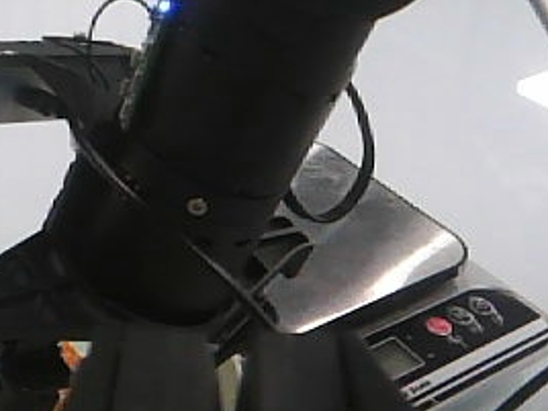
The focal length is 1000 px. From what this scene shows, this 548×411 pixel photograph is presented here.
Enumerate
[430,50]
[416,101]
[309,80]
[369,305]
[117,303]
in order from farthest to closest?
[430,50] → [416,101] → [369,305] → [117,303] → [309,80]

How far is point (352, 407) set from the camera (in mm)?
94

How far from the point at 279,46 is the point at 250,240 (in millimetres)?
72

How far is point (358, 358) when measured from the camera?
101 mm

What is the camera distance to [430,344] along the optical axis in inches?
18.41

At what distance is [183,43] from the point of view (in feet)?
0.916

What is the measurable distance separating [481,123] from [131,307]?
439 mm

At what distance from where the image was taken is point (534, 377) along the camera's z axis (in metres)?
0.469

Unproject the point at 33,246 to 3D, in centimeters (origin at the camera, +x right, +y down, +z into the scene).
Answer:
(-7.8, 1.3, 32.4)

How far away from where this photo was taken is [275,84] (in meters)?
0.278

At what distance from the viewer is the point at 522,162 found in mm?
663

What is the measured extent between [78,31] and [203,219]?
0.536 m

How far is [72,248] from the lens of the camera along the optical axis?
317mm

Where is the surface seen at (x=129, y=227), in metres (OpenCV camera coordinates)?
(-0.044, 0.007, 0.303)

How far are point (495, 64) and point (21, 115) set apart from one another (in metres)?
0.516

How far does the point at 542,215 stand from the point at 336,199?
14.6cm

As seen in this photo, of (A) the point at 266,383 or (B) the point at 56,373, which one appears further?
(B) the point at 56,373

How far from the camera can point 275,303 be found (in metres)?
0.464

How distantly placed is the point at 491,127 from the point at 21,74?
0.430 meters

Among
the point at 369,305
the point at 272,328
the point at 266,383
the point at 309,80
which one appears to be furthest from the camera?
the point at 369,305

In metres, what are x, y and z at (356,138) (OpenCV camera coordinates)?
(0.056, -0.046, 0.677)

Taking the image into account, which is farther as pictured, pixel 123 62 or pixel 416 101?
pixel 416 101

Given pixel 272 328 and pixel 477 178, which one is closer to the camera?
pixel 272 328
